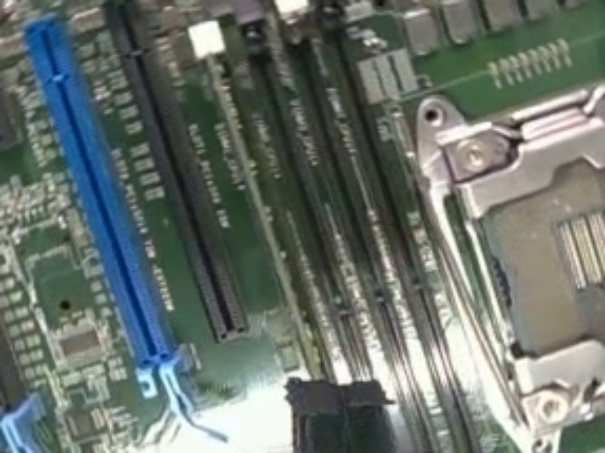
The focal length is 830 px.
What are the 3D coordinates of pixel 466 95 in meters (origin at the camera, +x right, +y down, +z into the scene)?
(0.043, -0.035, 0.217)

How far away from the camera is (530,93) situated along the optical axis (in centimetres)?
21.8

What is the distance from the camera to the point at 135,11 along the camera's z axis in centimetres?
20.2

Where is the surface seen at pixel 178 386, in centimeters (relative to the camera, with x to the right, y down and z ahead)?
(-3.1, 3.9, 21.0)

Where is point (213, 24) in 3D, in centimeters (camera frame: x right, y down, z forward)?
(-2.1, -4.8, 19.2)

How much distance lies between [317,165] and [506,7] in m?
0.06

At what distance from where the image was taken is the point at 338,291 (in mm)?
220

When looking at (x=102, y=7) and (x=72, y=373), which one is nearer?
(x=102, y=7)

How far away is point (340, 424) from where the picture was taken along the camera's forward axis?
0.14 m

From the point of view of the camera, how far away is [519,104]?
0.715 feet

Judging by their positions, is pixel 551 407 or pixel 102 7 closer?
pixel 102 7

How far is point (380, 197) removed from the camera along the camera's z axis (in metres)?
0.21

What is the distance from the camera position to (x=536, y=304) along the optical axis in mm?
223

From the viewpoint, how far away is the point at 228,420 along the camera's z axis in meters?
0.23

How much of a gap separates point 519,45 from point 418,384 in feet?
0.31

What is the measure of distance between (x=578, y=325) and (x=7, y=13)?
17.0cm

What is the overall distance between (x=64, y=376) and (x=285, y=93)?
0.310ft

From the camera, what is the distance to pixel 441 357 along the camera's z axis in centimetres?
22.5

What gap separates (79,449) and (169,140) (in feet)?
0.29
